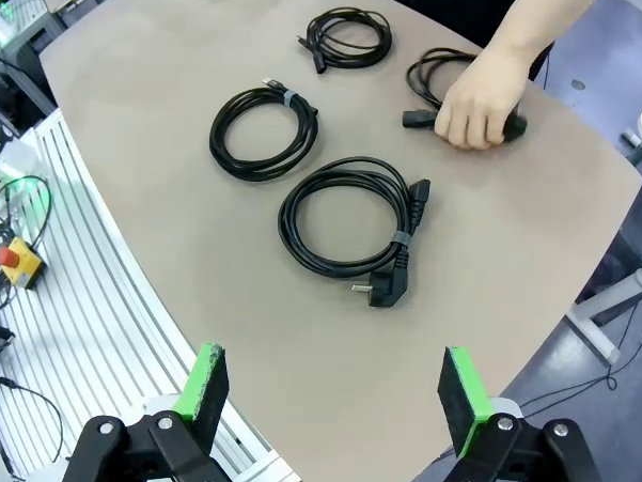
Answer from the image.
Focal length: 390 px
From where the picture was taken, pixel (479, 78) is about 0.409 m away.
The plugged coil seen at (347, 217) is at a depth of 0.448 m.
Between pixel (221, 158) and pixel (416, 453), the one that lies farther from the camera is pixel (221, 158).
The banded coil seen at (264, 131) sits 0.512 m from the camera.
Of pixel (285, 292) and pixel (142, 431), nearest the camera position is pixel (142, 431).
